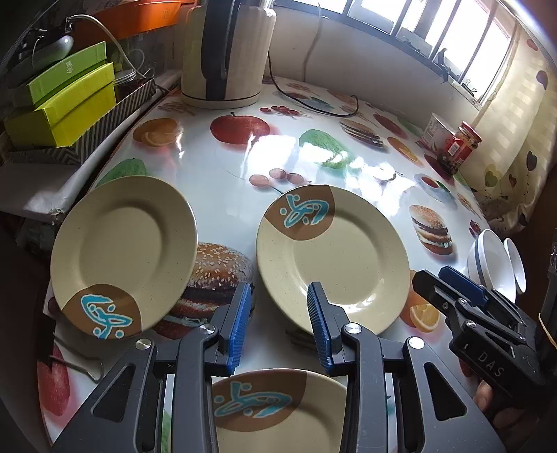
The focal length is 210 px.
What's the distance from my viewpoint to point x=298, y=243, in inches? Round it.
7
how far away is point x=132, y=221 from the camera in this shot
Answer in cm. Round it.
16
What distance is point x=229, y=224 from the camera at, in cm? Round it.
19
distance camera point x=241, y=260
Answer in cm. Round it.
17
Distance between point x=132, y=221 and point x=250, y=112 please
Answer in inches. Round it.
10
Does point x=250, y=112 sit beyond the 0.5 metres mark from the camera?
No.
